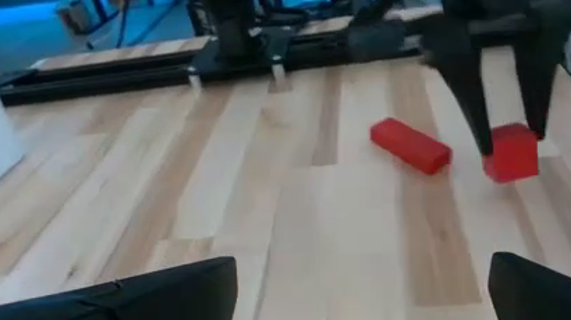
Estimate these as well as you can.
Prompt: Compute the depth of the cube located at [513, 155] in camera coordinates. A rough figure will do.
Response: roughly 12 in

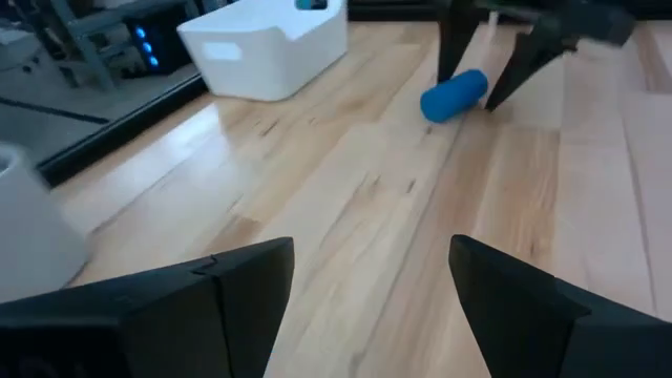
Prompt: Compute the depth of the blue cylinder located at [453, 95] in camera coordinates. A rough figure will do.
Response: roughly 12 in

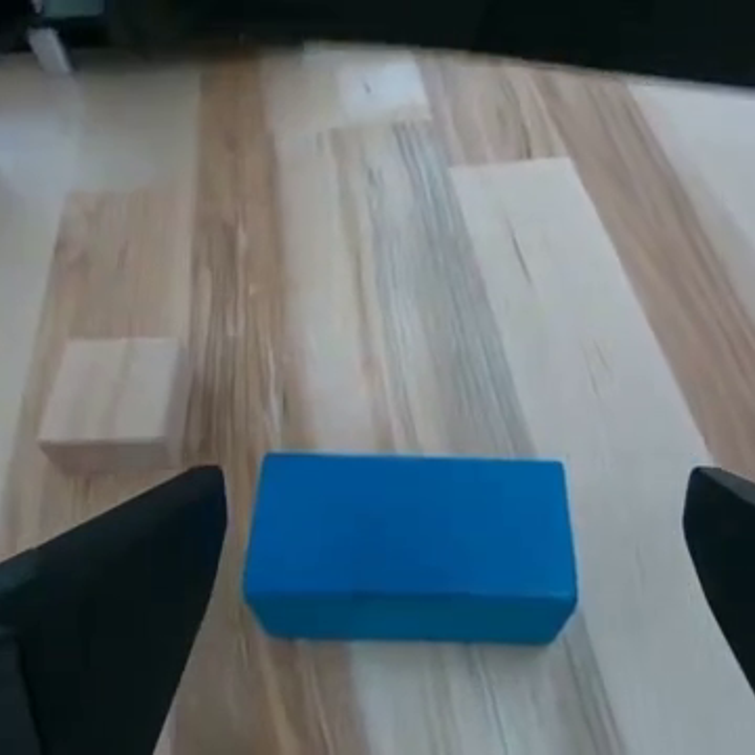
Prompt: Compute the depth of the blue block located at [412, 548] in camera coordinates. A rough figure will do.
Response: roughly 5 in

